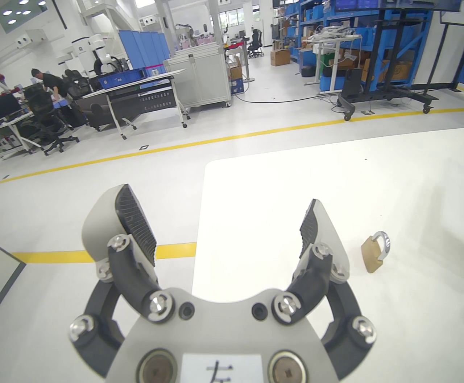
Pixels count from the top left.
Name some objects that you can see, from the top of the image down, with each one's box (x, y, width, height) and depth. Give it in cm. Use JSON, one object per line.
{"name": "blue plastic bin", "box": [312, 5, 12, 14], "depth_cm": 334.6}
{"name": "black monitor stand", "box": [337, 10, 101, 111], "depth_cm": 201.0}
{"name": "blue plastic bin", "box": [287, 26, 10, 11], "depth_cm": 524.2}
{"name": "black office chair", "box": [248, 29, 16, 29], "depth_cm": 658.3}
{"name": "cardboard box", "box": [270, 49, 20, 17], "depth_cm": 521.6}
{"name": "cardboard box", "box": [228, 56, 15, 24], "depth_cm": 337.8}
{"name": "cardboard box", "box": [329, 58, 27, 12], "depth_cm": 245.1}
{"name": "cardboard box", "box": [361, 59, 51, 23], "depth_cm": 217.1}
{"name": "blue plastic bin", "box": [98, 68, 49, 21], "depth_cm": 230.5}
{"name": "white folding table", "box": [82, 69, 108, 71], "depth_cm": 253.5}
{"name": "blue plastic bin", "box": [320, 75, 25, 16], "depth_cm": 275.5}
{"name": "blue plastic bin", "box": [231, 78, 13, 17], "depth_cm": 357.5}
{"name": "black office chair", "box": [24, 86, 55, 70], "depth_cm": 293.6}
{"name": "brass padlock", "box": [361, 231, 29, 42], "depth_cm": 23.6}

